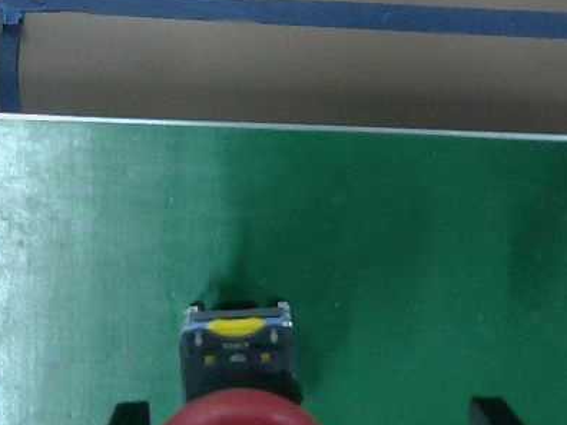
Camera-to-pixel 129,298 range (cm)? A rough figure will do.
Answer:
That's 20 centimetres.
For the log: distance between pixel 557,132 and pixel 181,165 (cm)? A rough figure will do.
Answer:
About 16 centimetres, straight-line.
From the camera, how far is pixel 511,146 (cm)? A rough figure will do.
Answer:
I'd say 20 centimetres.
